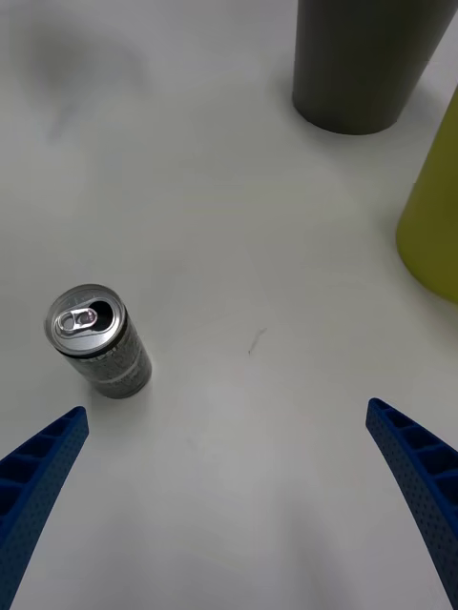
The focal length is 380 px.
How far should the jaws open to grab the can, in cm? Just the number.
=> 5.1
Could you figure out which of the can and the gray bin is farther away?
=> gray bin
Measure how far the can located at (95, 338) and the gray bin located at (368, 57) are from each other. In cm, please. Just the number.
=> 42.1
